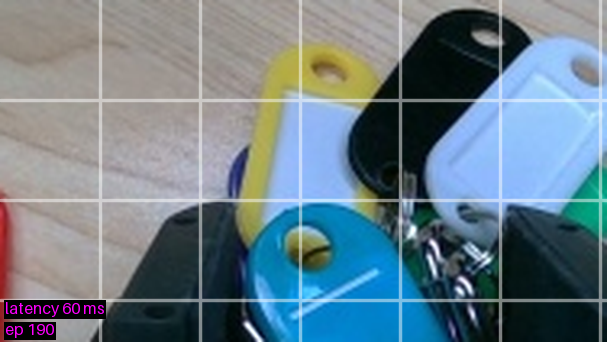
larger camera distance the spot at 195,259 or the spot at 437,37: the spot at 437,37
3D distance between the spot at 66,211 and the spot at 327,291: 51 mm
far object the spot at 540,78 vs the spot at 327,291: the spot at 540,78
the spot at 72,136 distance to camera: 125 mm
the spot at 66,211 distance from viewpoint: 118 mm
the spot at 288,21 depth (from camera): 138 mm
